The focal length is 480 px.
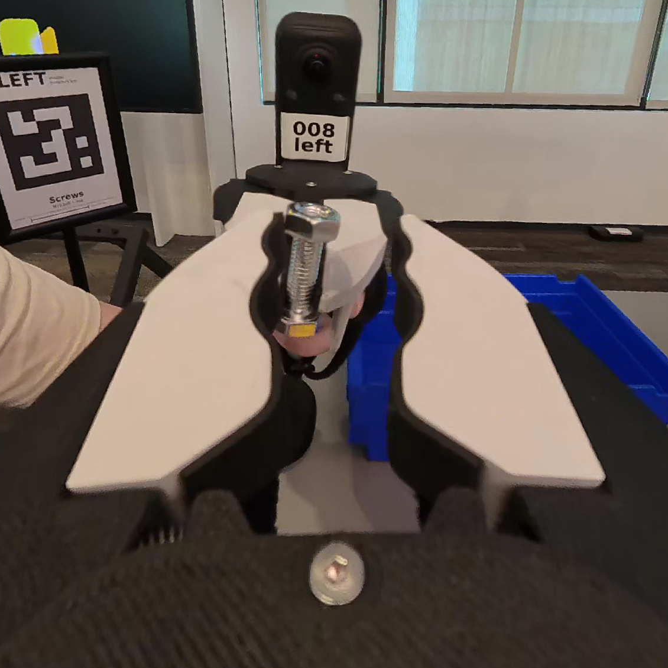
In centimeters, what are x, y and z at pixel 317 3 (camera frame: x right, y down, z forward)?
(-9.6, -187.2, 235.3)

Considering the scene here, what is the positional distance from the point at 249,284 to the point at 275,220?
0.091ft

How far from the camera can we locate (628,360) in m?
0.49

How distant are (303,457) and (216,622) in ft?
1.48

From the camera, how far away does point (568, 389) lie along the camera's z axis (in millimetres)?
78

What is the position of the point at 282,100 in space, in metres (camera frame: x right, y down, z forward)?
(-0.029, -0.131, 0.242)

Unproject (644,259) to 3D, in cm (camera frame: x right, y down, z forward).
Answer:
(171.7, -44.6, 256.5)

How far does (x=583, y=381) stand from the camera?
0.261ft

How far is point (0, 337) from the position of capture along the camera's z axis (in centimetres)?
38.8

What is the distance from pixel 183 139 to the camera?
254.6 centimetres

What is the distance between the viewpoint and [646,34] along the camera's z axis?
232.9 centimetres

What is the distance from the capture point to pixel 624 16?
2287 mm

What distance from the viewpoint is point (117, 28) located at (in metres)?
1.20

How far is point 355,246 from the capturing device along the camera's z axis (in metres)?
0.17
